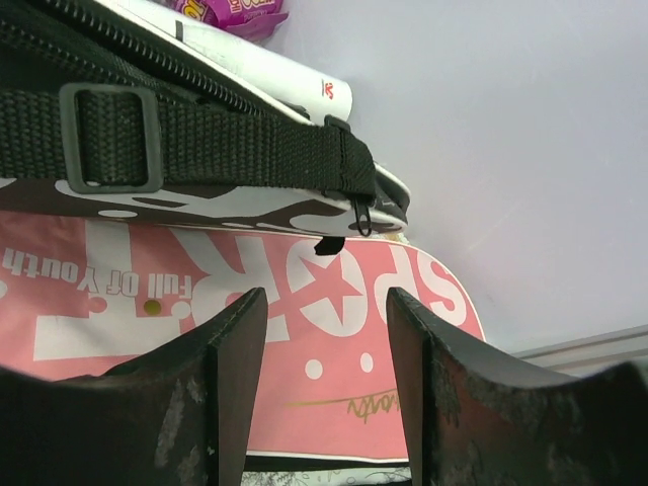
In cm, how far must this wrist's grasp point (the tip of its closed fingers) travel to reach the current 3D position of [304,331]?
19.4

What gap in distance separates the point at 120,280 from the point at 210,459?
0.219 m

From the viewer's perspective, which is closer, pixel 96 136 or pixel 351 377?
pixel 96 136

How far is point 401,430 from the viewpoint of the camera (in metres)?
0.355

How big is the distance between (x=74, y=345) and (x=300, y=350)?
0.526 ft

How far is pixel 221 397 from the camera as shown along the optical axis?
0.090 m

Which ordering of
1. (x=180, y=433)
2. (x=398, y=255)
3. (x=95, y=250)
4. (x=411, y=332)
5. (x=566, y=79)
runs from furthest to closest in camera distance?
(x=398, y=255), (x=566, y=79), (x=95, y=250), (x=411, y=332), (x=180, y=433)

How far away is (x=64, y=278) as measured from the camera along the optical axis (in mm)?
243

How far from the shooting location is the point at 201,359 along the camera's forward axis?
8.2cm

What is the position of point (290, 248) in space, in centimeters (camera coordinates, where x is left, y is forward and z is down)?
(3.6, 37.6, 0.1)

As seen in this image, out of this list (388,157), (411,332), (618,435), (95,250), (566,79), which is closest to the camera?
(618,435)

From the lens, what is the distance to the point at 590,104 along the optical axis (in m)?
0.382

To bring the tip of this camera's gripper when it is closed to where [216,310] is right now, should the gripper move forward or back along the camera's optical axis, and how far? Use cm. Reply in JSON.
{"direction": "forward", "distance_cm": 14.5}

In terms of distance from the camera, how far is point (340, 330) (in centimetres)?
35.9

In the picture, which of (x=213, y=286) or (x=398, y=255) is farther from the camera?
(x=398, y=255)

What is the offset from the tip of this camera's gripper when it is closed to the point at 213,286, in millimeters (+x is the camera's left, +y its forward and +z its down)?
(86, 154, 10)

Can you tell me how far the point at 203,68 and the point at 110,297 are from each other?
0.671 ft

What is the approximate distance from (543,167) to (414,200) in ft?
0.517

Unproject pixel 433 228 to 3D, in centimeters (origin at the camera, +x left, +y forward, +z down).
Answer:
(-14.3, 53.6, -2.6)

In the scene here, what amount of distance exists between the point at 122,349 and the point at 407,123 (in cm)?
39.1

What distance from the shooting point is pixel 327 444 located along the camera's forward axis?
311 mm

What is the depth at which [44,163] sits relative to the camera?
3.08 inches

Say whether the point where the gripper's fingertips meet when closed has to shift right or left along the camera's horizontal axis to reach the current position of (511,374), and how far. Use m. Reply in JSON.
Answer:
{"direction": "right", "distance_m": 0.034}

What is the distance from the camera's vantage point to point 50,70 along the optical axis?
0.087 m

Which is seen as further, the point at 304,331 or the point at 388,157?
the point at 388,157

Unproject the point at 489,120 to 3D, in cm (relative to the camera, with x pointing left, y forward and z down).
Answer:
(-17.8, 43.5, -13.9)
